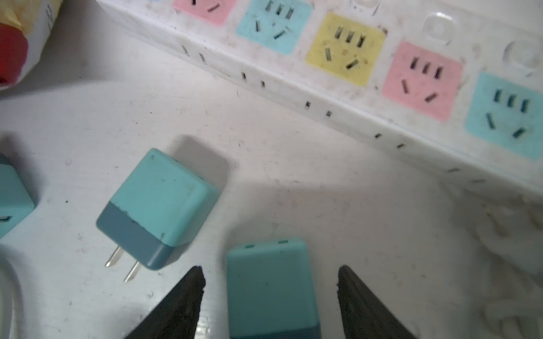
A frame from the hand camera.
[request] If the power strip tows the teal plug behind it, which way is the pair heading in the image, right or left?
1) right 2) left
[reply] 1
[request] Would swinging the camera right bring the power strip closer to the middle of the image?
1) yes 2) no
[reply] 1
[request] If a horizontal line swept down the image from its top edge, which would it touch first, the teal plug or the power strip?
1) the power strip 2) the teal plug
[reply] 1
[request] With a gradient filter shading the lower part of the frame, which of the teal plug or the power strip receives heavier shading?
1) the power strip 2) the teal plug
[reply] 2
